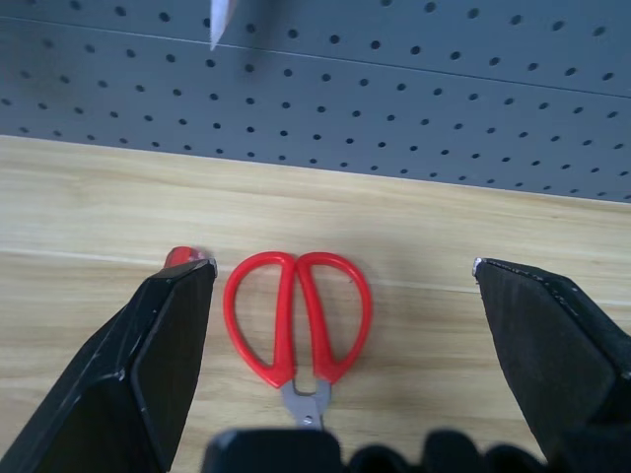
Please tell me the depth of pixel x=125, y=137 as seen from the camera. Give it in millimeters. Roughly is fine.
281 millimetres.
Farther one, pixel x=167, y=22 or pixel x=364, y=175?
Pixel x=364, y=175.
Where in the image do you see the small red-handled scissors, and how far from the camera (in millimeters)?
x=297, y=320, 227 millimetres
